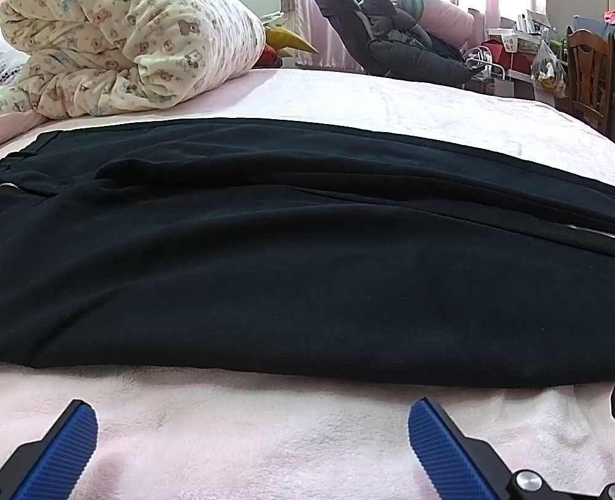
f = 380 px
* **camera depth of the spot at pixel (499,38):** 1.724 m
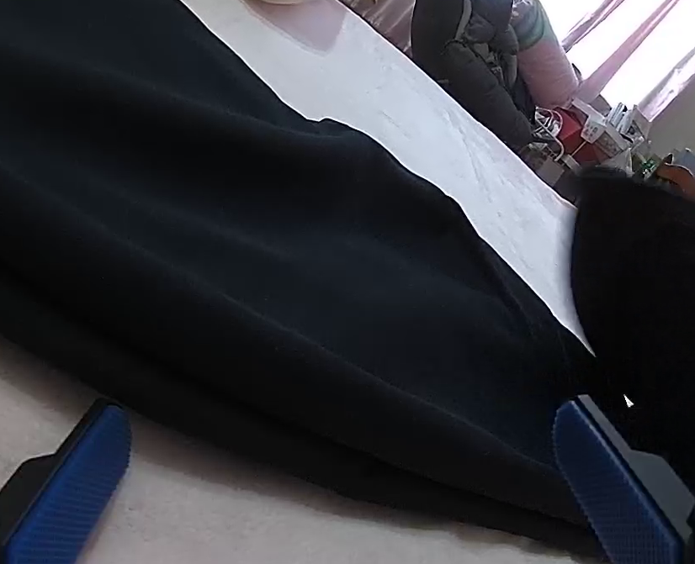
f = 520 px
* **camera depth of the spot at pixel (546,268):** 0.626 m
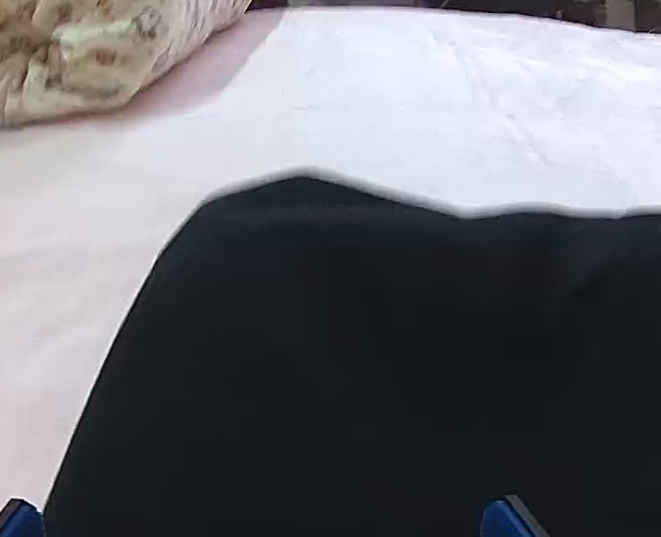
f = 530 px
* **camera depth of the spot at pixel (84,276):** 0.278 m
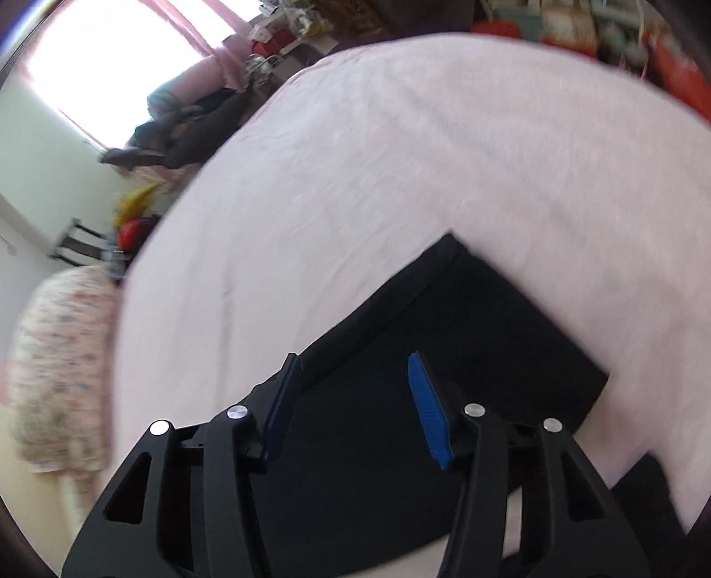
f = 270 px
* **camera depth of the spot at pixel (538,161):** 0.157 m
